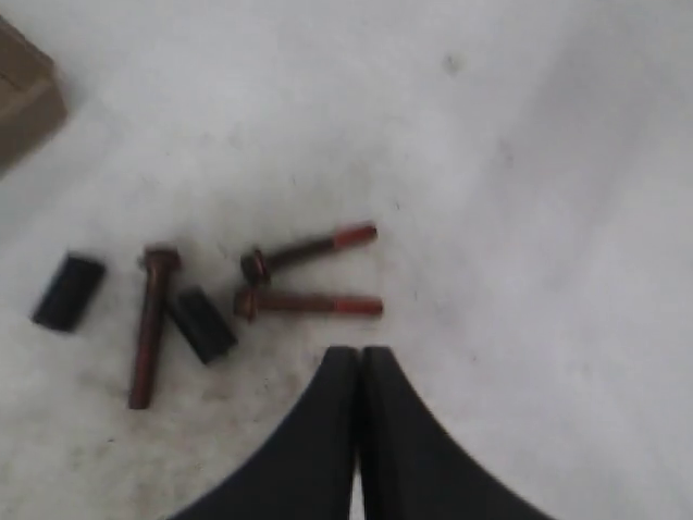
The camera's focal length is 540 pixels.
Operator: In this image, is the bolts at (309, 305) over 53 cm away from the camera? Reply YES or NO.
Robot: NO
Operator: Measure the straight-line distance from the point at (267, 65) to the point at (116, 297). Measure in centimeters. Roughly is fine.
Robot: 14
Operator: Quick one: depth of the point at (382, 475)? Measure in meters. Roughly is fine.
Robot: 0.08
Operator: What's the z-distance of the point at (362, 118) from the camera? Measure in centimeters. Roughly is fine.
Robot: 28
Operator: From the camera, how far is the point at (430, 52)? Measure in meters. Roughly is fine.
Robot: 0.30
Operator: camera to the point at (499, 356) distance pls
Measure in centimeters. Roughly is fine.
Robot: 27
